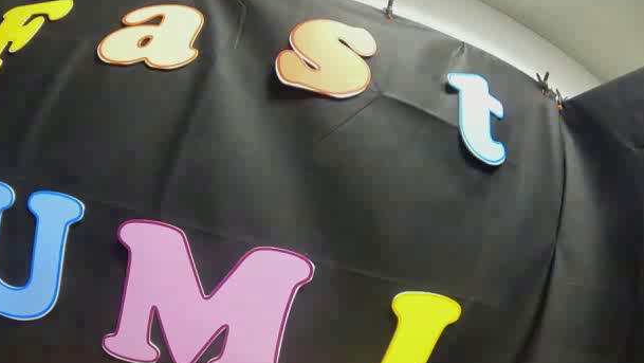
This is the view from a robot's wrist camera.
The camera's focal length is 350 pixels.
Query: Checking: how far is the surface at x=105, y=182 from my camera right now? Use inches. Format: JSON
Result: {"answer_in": 20.2}
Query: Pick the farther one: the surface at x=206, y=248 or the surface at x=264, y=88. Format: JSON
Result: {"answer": "surface at x=264, y=88"}
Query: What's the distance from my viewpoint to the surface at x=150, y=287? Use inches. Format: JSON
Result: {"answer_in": 19.5}
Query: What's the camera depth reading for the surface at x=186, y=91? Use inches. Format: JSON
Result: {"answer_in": 22.8}
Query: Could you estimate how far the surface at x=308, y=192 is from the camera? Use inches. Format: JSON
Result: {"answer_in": 23.3}
